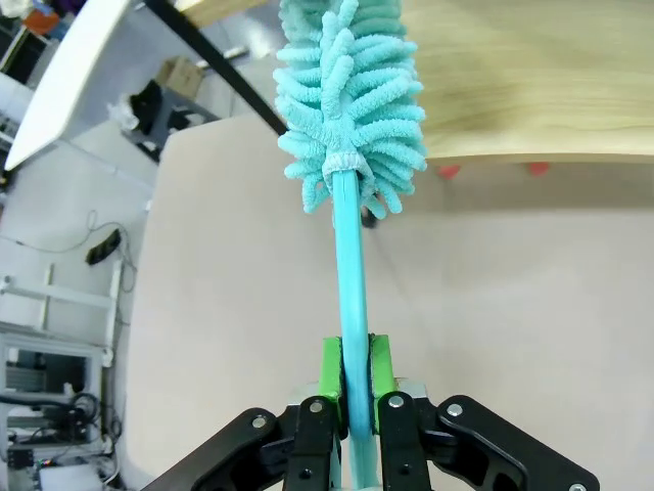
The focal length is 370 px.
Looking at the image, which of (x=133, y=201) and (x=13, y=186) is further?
(x=13, y=186)

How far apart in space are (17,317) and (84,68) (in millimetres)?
2432

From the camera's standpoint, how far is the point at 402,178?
15.4cm

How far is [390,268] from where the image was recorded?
0.422m

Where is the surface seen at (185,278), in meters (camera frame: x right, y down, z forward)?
(-0.220, 0.040, 0.532)

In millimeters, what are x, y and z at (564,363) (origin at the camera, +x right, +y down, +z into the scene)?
(246, 117, 325)

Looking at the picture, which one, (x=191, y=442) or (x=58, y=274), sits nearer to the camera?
(x=191, y=442)

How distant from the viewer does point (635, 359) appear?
0.292m

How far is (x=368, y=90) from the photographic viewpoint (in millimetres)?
140

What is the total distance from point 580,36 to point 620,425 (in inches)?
15.41

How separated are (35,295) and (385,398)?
3.095m

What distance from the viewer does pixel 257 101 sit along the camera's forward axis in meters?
0.207

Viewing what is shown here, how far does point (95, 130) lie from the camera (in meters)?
2.459

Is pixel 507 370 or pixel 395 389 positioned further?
pixel 507 370

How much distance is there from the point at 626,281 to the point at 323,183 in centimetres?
37.0

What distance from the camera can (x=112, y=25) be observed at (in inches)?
39.91

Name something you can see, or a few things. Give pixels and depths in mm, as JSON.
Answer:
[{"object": "matte beige table", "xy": [235, 306], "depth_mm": 487}, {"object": "shelf", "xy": [532, 82], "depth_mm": 245}]

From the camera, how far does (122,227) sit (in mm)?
1968
